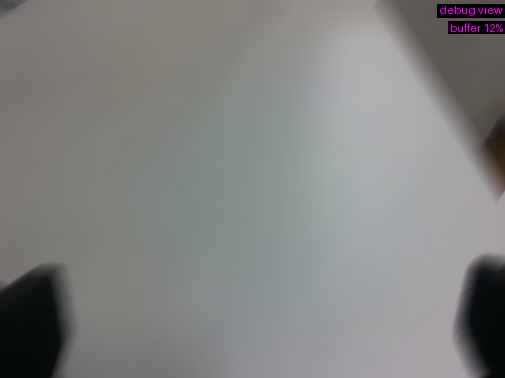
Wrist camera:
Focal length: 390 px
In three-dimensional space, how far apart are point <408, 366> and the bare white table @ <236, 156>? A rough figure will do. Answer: Approximately 20 centimetres
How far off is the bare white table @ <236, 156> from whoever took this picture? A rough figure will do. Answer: Approximately 34 centimetres
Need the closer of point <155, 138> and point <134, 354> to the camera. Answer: Point <134, 354>
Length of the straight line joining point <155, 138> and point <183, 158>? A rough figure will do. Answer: Approximately 3 centimetres
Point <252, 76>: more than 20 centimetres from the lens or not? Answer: Yes
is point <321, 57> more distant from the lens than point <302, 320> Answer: Yes
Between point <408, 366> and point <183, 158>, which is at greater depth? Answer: Point <183, 158>
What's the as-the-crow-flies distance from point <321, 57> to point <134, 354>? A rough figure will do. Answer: Approximately 31 centimetres
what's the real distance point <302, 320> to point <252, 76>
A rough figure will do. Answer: Approximately 23 centimetres
